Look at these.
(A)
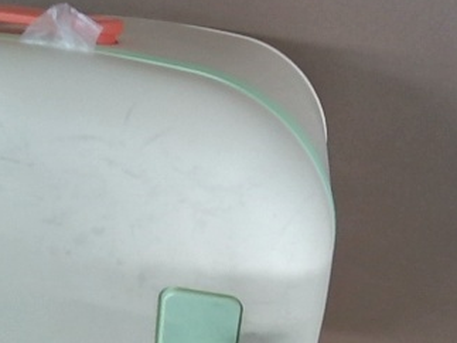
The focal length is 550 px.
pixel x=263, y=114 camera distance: 6.6 inches
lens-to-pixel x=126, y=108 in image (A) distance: 6.3 inches
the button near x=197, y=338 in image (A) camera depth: 6.8 inches
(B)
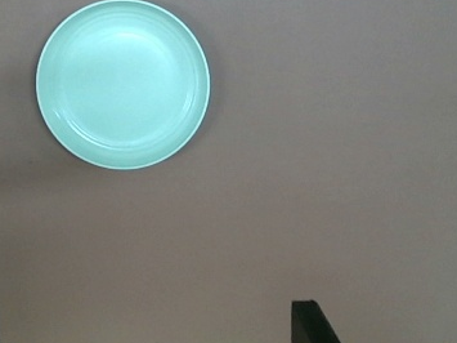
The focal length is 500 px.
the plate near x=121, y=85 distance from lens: 22.4 inches
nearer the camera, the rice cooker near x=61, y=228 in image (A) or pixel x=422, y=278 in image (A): the rice cooker near x=61, y=228 in image (A)
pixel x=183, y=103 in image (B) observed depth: 23.1 inches
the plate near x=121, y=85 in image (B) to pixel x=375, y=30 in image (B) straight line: 12.5 inches
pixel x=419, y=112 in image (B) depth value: 26.1 inches
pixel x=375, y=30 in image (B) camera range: 24.2 inches
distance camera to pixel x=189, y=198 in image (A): 6.2 inches
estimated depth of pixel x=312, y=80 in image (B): 24.4 inches
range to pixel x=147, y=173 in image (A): 6.2 inches
